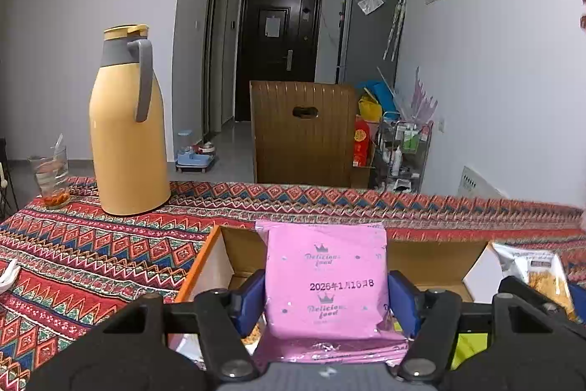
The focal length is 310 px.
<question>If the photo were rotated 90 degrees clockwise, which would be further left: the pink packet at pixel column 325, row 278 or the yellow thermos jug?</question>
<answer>the pink packet</answer>
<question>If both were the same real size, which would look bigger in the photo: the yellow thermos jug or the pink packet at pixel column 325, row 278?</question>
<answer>the pink packet</answer>
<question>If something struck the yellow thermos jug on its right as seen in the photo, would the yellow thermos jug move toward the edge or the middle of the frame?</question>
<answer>the edge</answer>
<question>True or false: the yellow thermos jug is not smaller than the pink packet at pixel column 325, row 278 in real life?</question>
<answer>true</answer>
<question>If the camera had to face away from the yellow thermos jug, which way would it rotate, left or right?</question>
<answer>right</answer>
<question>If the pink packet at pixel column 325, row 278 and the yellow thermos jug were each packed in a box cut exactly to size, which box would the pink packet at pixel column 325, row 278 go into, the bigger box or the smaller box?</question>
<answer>the smaller box</answer>
